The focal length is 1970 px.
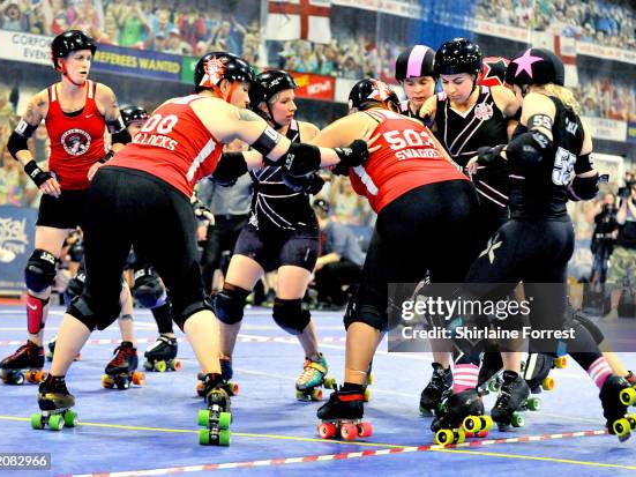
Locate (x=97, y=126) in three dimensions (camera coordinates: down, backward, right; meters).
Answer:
(-0.60, -10.52, -1.18)

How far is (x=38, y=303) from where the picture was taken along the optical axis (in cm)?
1040

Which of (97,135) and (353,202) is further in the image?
(353,202)

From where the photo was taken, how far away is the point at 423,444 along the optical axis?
745 centimetres

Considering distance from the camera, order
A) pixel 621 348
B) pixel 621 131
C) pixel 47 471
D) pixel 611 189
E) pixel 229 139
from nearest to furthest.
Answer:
pixel 47 471
pixel 229 139
pixel 621 348
pixel 611 189
pixel 621 131

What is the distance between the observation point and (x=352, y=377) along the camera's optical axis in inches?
296

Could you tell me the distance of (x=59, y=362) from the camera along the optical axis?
24.7 feet

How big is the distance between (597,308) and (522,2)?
29.4ft

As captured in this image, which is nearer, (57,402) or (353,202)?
(57,402)

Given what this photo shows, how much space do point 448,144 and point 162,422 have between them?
196cm

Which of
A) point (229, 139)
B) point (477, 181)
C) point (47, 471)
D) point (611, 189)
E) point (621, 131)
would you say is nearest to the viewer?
point (47, 471)

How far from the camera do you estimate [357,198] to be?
28514 millimetres

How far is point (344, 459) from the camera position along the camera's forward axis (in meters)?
6.72

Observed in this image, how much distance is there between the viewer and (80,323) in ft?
24.6

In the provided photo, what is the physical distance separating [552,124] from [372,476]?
5.88ft

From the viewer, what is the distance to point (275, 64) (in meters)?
27.2

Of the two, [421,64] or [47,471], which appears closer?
[47,471]

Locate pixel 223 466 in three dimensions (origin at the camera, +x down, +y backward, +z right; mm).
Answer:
(730, -6329, -304)

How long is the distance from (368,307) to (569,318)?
39.8 inches

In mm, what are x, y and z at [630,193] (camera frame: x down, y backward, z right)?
(-490, -21458, 3406)

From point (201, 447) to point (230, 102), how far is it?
1510mm

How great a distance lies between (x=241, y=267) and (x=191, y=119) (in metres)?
2.53

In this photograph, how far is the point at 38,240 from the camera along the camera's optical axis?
10341mm
